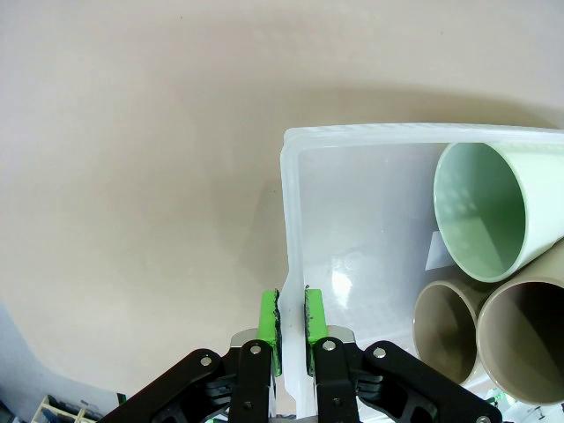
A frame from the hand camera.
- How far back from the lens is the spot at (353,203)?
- 0.190 metres
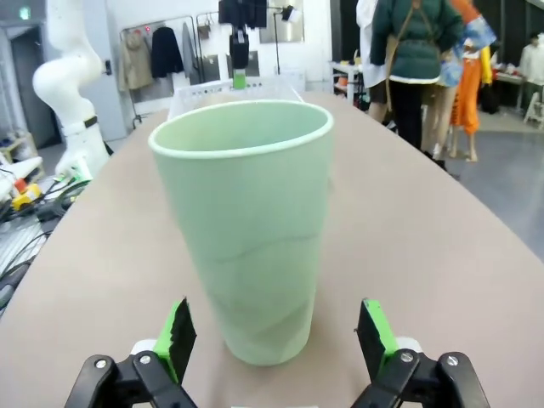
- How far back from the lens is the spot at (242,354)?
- 0.194 metres
